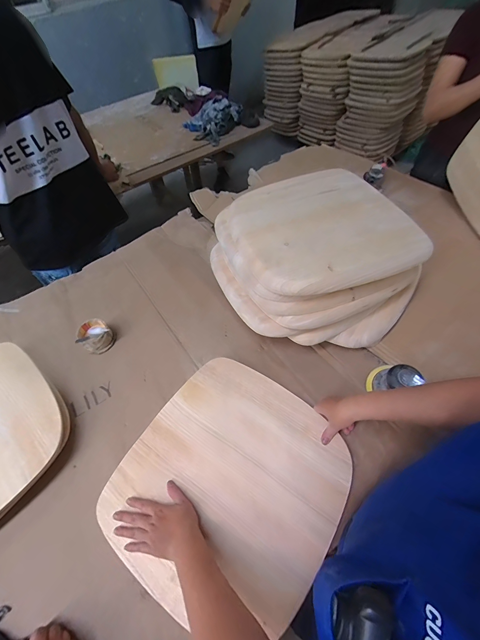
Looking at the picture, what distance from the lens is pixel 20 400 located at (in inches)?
27.24

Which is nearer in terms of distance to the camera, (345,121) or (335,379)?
(335,379)

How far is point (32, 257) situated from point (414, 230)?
1156 millimetres

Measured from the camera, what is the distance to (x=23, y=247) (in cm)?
96.9

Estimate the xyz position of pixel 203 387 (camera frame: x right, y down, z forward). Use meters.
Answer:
(-0.088, 0.162, 0.706)

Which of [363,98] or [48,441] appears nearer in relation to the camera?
[48,441]

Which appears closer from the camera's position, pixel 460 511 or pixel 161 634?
pixel 460 511

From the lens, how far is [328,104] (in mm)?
2262

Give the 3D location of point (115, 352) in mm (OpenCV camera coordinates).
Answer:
(-352, 91, 828)

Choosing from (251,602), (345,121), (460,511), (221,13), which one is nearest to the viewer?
(460,511)

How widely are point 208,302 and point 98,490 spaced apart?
20.67 inches

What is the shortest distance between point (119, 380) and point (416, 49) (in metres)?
2.195

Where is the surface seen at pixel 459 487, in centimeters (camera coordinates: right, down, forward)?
(19.4, 14.8, 25.9)

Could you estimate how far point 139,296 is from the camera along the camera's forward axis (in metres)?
0.938

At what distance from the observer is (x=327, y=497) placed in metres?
0.560

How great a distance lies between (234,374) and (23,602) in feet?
1.862

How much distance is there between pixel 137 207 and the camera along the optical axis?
225.1cm

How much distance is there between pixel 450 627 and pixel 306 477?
0.430 m

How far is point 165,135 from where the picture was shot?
1632 millimetres

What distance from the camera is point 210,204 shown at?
3.867 feet

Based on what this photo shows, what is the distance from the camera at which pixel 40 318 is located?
914 millimetres

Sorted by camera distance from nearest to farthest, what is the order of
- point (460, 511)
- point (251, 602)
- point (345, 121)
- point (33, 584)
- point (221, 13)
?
point (460, 511) → point (251, 602) → point (33, 584) → point (221, 13) → point (345, 121)

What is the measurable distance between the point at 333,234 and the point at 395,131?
7.412ft
